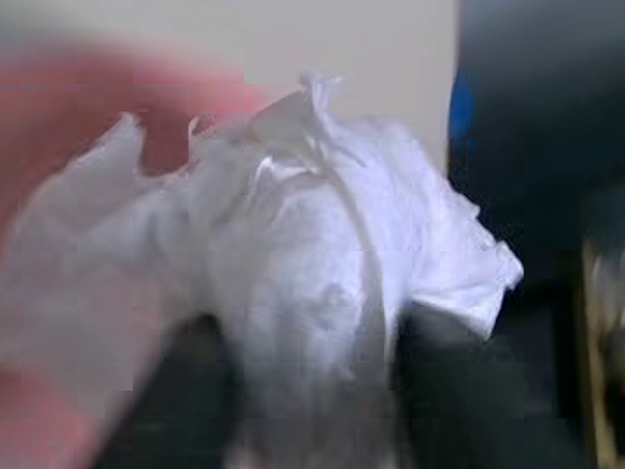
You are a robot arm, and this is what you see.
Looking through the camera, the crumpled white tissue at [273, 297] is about 8.1 cm away.
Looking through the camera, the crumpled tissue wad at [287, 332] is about 8.2 cm away.
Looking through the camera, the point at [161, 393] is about 7.0 cm away.
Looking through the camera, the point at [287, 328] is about 8.2 cm away.
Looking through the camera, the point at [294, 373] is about 8.3 cm away.
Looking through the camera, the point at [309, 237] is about 8.3 cm away.
